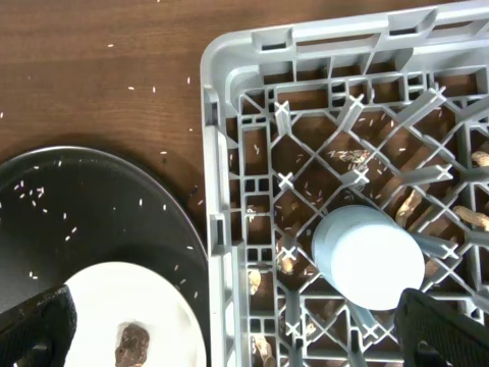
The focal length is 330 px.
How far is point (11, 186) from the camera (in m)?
0.393
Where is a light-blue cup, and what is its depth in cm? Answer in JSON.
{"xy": [368, 256], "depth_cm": 21.0}
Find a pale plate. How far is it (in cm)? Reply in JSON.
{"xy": [123, 295], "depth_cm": 35.3}
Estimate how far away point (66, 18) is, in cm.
39.7
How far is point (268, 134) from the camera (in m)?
0.323
